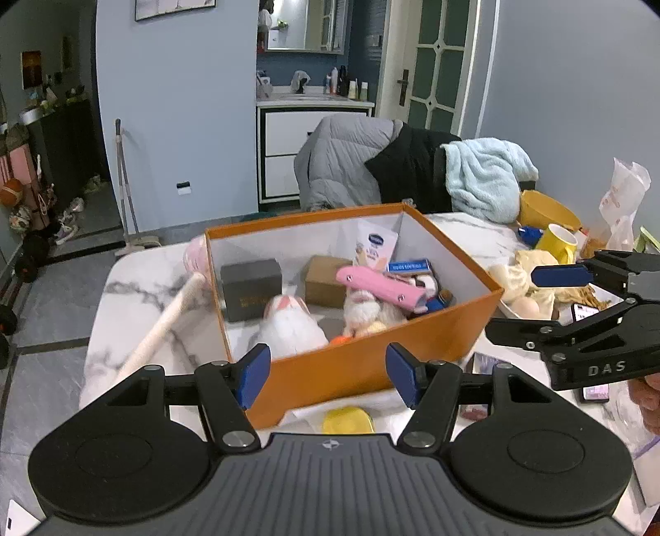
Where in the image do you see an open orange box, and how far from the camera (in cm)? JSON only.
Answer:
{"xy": [371, 355], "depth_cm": 26.1}

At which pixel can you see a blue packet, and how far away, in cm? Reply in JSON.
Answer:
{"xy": [408, 266], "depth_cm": 41.6}

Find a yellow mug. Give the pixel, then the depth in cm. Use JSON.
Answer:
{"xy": [557, 243], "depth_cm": 50.2}

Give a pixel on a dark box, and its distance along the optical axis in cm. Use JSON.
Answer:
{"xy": [251, 289], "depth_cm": 36.3}

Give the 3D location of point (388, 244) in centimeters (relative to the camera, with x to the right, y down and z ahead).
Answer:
(7.5, -4.1, 39.2)

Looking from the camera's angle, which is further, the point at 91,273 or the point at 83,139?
the point at 83,139

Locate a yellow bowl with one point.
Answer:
[547,210]

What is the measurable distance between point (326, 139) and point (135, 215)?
137.0 centimetres

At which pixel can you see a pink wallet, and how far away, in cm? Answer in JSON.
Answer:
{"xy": [382, 287], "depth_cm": 33.7}

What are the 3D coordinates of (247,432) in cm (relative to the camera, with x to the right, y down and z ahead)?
(-1.9, 3.6, 6.3)

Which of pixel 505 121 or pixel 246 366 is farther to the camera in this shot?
pixel 505 121

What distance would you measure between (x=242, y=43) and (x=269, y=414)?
176.4 cm

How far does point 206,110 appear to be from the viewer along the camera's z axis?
1.443m

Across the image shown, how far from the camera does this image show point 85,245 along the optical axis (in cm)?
170.7

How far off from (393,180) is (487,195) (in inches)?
12.41

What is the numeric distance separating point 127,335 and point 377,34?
2.148 metres

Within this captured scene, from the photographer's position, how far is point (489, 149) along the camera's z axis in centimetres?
72.8

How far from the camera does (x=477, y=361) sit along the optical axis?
1.120ft

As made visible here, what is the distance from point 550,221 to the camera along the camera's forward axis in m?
0.585

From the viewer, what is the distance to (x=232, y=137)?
1.612 meters

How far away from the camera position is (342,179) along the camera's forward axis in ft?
3.152

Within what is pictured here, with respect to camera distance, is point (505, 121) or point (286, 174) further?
point (286, 174)

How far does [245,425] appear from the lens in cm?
6.6
